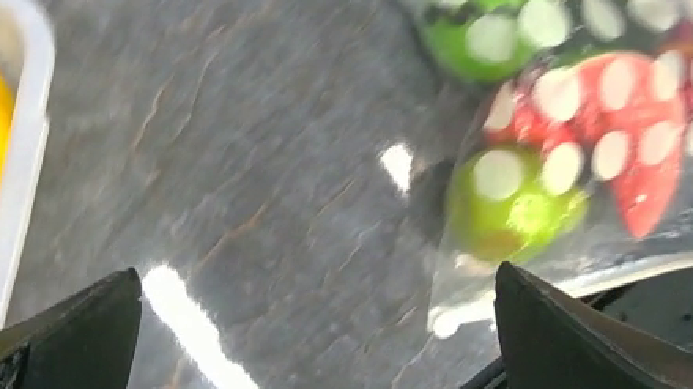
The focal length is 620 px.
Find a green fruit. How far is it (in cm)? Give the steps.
Location: (504, 216)
Edge pixels: (458, 167), (550, 241)
Span in pixels = sqrt((550 - 458)^2 + (241 - 167)^2) = 118 px
Real span ≈ 6.9 cm
Distance = focal length * real span / span in pixels = 620 * 6.9 / 118 = 36.3 cm
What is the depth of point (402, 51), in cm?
43.1
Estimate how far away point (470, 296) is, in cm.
37.3
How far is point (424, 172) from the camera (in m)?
0.431
